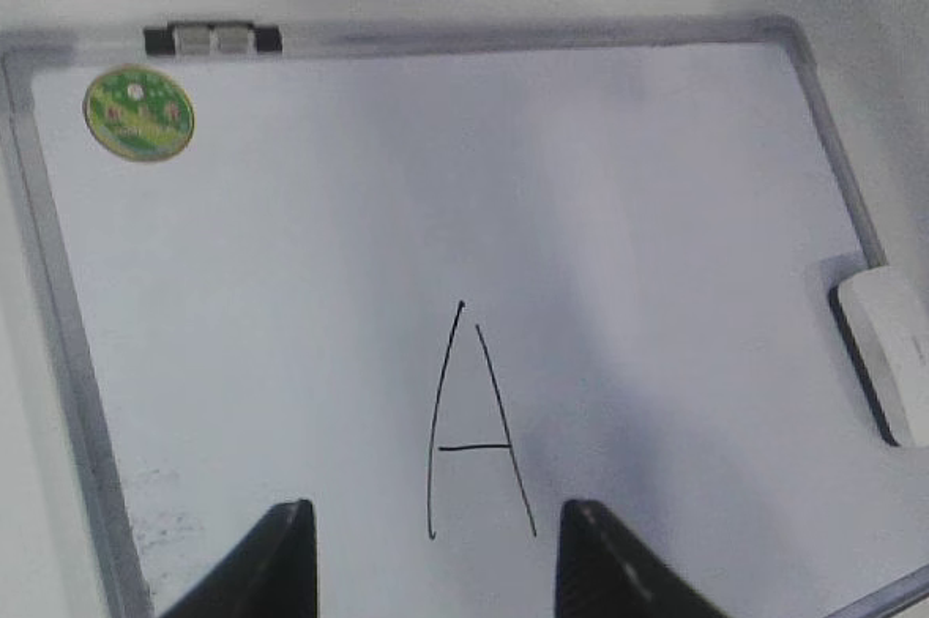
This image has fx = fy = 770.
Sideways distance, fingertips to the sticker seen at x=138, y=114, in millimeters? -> left: 158
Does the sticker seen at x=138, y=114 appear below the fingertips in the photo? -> no
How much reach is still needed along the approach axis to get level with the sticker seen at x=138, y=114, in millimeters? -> 336
